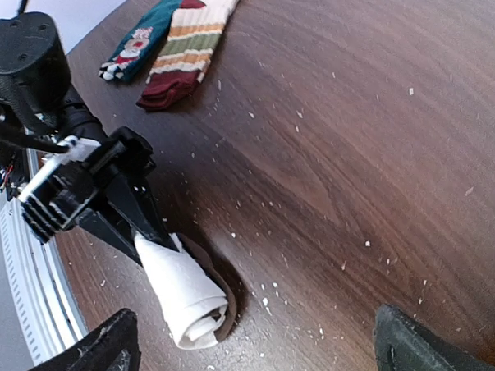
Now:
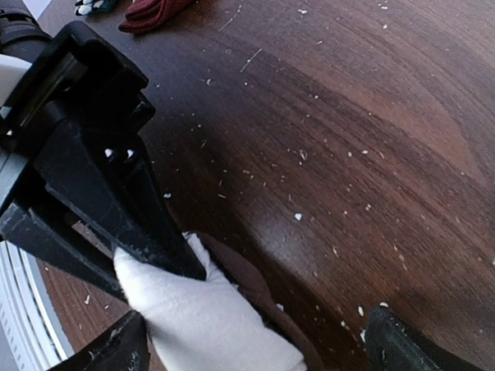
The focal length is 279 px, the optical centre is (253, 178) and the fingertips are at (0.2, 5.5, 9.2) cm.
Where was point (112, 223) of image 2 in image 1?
[137, 220]
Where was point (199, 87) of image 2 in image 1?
[186, 157]
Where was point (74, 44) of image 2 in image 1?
[123, 138]
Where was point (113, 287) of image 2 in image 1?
[133, 253]
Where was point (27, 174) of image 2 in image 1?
[98, 195]
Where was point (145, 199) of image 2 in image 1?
[150, 212]
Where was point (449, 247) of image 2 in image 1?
[312, 256]
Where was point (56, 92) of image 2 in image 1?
[112, 158]
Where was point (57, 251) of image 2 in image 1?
[108, 233]
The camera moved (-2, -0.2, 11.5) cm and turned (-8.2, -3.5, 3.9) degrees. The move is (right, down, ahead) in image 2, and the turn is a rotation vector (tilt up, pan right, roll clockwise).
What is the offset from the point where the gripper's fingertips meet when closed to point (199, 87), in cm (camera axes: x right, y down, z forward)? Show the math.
In image 1: (186, 157)
Lens distortion: too large to triangulate
Depth by eye ≈ 15.6 cm
Right of the camera ≈ -3.2 cm
Down from the camera ≈ -5.4 cm
From the fingertips = (right, down, depth) - fingertips = (-3.2, -5.4, 15.6) - (0.2, 5.5, 9.2) = (-3.4, -10.9, 6.4) cm
Is that point where the fingertips would close? no
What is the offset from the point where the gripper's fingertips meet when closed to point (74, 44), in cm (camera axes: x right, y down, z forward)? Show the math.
In image 1: (123, 138)
Lens distortion: too large to triangulate
Depth by eye ≈ 7.4 cm
Right of the camera ≈ -6.1 cm
Down from the camera ≈ -4.5 cm
From the fingertips = (right, down, depth) - fingertips = (-6.1, -4.5, 7.4) - (0.2, 5.5, 9.2) = (-6.3, -10.0, -1.8) cm
Is that point where the fingertips would close? no
